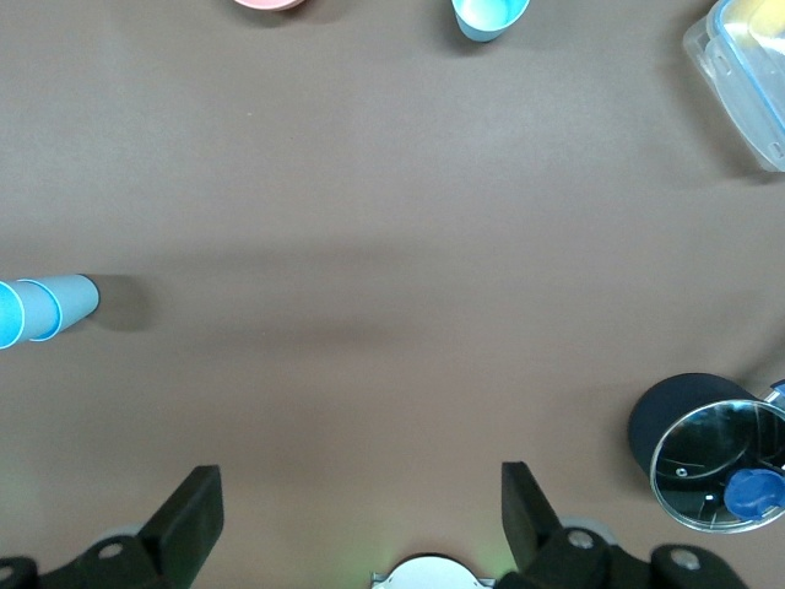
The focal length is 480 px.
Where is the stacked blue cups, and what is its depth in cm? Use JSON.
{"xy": [43, 309], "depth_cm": 53.0}
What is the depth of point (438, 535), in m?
0.691
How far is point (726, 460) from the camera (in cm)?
59.0
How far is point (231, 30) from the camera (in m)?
0.544
